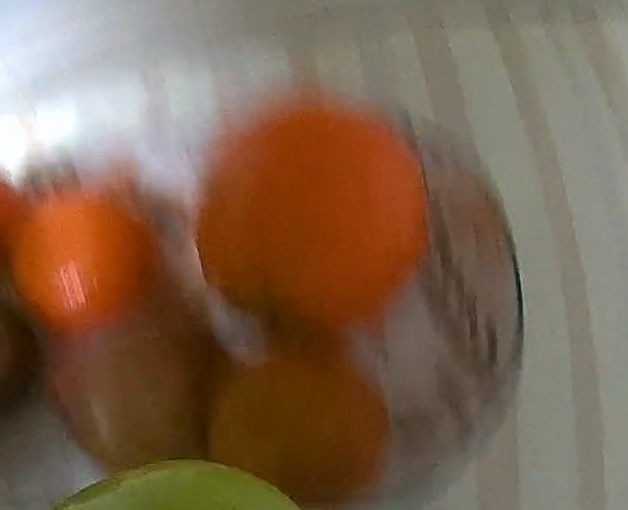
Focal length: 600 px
[INFO] farther item, point 29,260 vs point 551,66: point 551,66
[INFO] distance from camera to point 573,394 (metres): 0.20
[INFO] lens-to-point 216,429 distance (metres): 0.16
[INFO] depth to point 77,24 (metres): 0.27
[INFO] point 404,395 observed depth (metres): 0.20
